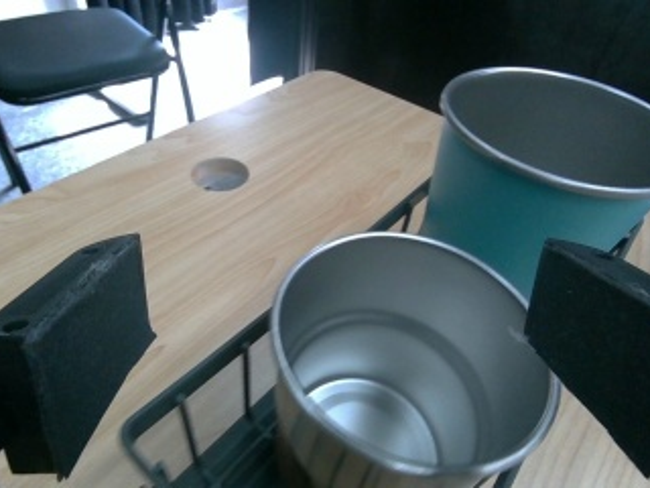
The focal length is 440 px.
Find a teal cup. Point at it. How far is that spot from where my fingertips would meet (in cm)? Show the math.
Where the fingertips would meet: at (334, 273), depth ≈ 11.4 cm
Teal cup: at (516, 192), depth ≈ 13.9 cm
Forward = object depth − fingertip depth = 13.9 − 11.4 = 2.5 cm
Right of the fingertips ≈ 6.0 cm
Down from the fingertips ≈ -2.4 cm
Distance = √(forward² + right² + down²) = √(2.5² + 6.0² + (-2.4)²) = 6.9 cm
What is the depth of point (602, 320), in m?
0.075
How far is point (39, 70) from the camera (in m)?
0.862
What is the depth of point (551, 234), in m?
0.143
